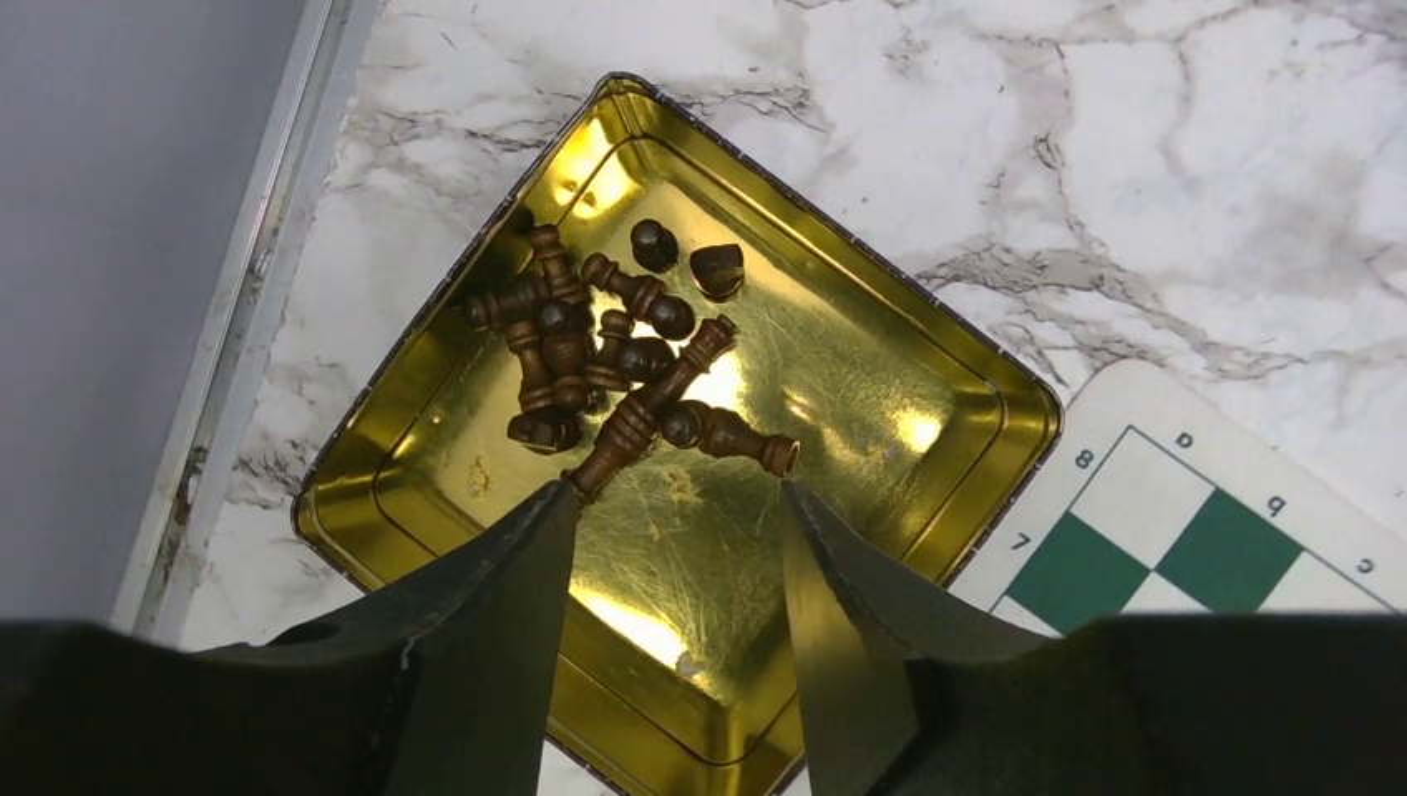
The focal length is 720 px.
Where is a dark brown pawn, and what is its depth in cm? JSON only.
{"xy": [657, 307], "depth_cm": 23.7}
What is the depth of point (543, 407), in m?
0.242
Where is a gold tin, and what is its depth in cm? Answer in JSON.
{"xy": [861, 373], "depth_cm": 25.3}
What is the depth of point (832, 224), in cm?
20.6
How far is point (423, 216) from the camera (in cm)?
26.6
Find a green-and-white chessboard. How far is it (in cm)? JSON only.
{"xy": [1165, 521], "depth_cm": 25.1}
